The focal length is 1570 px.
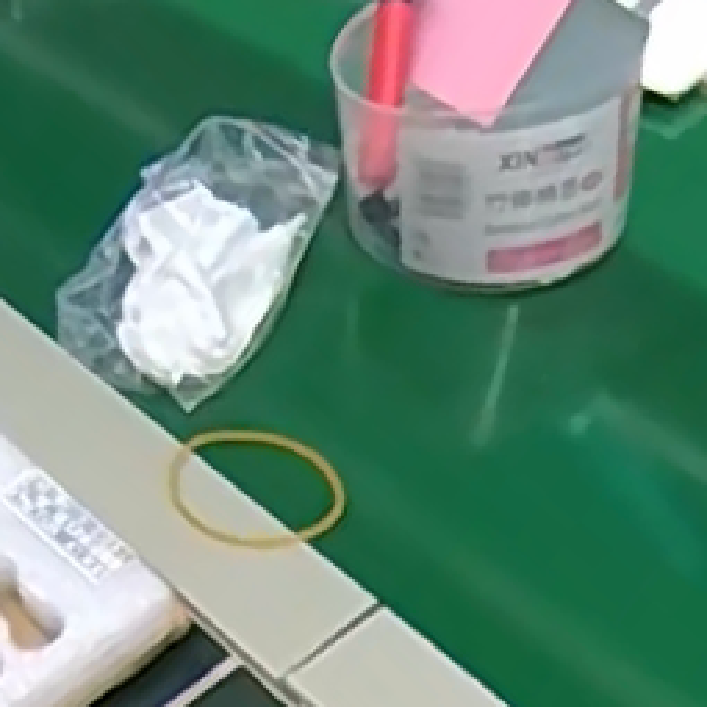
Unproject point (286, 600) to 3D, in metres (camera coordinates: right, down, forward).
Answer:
(-0.019, 0.072, 0.461)

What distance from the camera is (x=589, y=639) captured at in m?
0.85

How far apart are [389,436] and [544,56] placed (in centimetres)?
18.2

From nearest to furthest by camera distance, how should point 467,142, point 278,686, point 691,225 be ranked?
1. point 278,686
2. point 467,142
3. point 691,225

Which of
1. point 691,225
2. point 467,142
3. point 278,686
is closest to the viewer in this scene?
point 278,686

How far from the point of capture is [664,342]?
2.350ft

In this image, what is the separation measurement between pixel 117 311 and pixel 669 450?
0.34m

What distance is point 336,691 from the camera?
0.44 meters

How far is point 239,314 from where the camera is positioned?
1.799ft

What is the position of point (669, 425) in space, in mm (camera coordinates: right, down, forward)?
(154, 35, 773)

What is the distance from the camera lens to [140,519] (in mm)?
489

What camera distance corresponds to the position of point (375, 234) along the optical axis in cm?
58.9

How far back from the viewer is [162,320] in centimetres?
54.4

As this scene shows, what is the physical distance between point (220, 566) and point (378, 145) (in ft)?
0.58

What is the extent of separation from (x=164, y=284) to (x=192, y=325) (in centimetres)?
2.0

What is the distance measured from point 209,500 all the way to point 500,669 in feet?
1.32

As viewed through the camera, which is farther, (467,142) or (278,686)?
(467,142)

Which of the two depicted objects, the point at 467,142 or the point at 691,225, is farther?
the point at 691,225

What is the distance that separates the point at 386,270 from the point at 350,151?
0.06 metres

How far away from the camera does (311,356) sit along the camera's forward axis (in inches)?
24.66

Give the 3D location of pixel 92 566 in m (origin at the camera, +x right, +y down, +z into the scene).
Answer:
(-0.073, 0.060, 0.443)

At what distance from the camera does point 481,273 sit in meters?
0.57

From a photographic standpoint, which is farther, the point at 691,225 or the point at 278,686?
the point at 691,225
